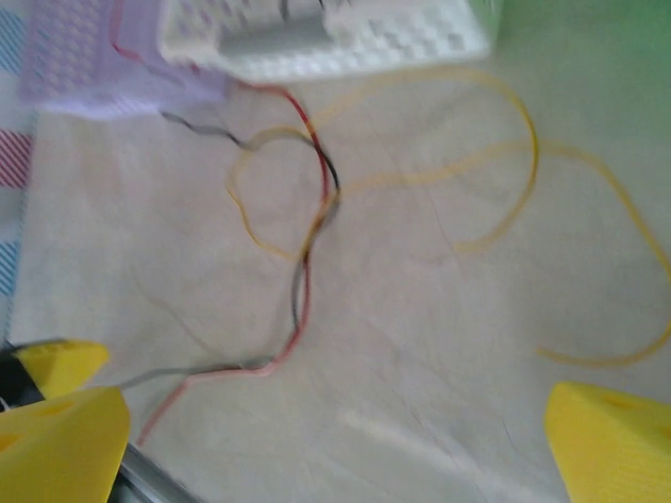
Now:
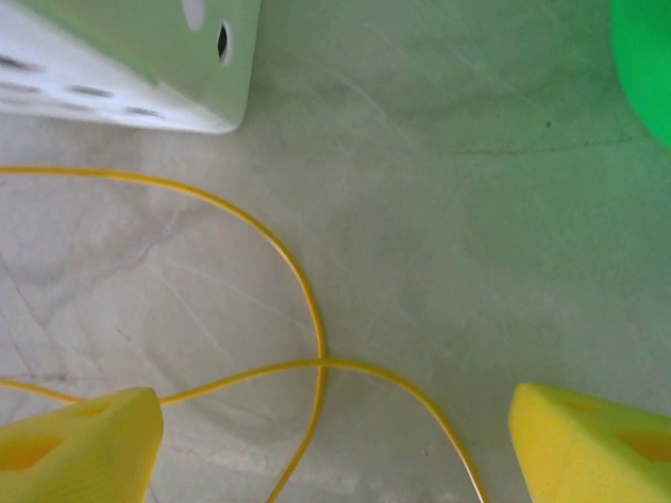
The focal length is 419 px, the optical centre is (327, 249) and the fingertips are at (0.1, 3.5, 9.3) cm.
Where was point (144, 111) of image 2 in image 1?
[456, 35]
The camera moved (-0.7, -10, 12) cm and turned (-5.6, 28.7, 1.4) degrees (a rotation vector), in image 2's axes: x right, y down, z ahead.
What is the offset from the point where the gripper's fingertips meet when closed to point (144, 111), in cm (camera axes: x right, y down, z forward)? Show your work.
Match in image 1: (456, 35)
Lens distortion: small
With the camera's turn undone = (456, 35) rotated by (5.6, -28.7, -1.4) degrees = (236, -15)
Shift in y = -15 - 111 = -126 px
Pixels from centre = -15 - 249 = -264 px
Depth = (focal length * move down - pixels from centre * move ahead) / shift = (419 * (-10) - (-264) * 12) / (-126) = (-4190 - (-3168)) / (-126) = -1022 / (-126) = 8.1 cm
Right of the camera = (x - centre x) * depth / focal length = (144 - 327) * 8.1 / 419 = -3.5 cm
Down from the camera = (y - centre y) * depth / focal length = (111 - 249) * 8.1 / 419 = -2.7 cm
Offset = (right, down, depth) - fingertips = (-3.5, -2.7, 8.1) - (0.1, 3.5, 9.3) = (-3.6, -6.2, -1.2) cm
Would the fingertips close on that exact spot? no
